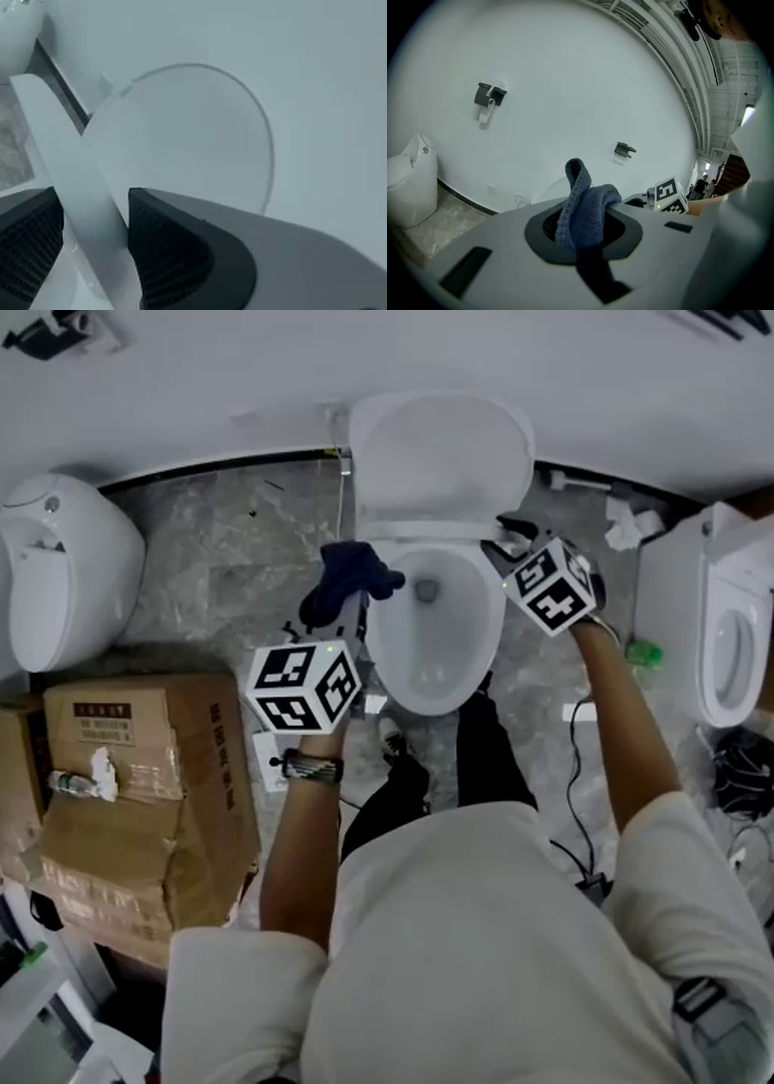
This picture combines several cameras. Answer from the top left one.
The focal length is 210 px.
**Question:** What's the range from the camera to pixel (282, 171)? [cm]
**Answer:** approx. 57.3 cm

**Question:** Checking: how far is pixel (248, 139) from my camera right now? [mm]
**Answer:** approx. 280 mm

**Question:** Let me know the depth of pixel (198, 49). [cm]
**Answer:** approx. 56.7 cm

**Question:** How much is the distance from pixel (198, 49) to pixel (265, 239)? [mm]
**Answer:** approx. 581 mm

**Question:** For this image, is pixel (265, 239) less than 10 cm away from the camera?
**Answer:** yes

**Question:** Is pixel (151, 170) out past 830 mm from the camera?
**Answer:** no

